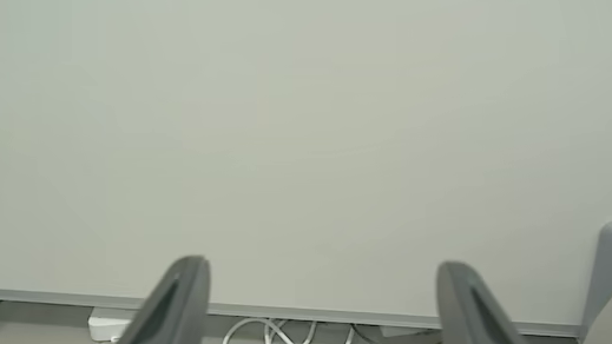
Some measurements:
Operator: What's the range from the camera to the spot at pixel column 454, row 0?
Robot: 63.6 cm
Operator: depth from camera for the spot at pixel column 414, row 279
Robot: 77.4 cm
Operator: how far away is the spot at pixel column 342, row 304 from the camera in this shot
Robot: 81.2 cm
Operator: What is the distance between the spot at pixel column 59, row 73 and the spot at pixel column 370, row 282, measured point to point?
Robot: 48.6 cm
Operator: From this vantage point, how far off is the spot at pixel column 59, row 73?
Robot: 75.9 cm
Operator: Find the depth of the spot at pixel column 472, row 325.
Robot: 8.3 cm
Operator: How far is the spot at pixel column 454, row 0 away from the spot at pixel column 472, row 325?
Robot: 60.4 cm
Operator: what is distance of the spot at pixel column 33, row 26 to the camera
Robot: 74.1 cm
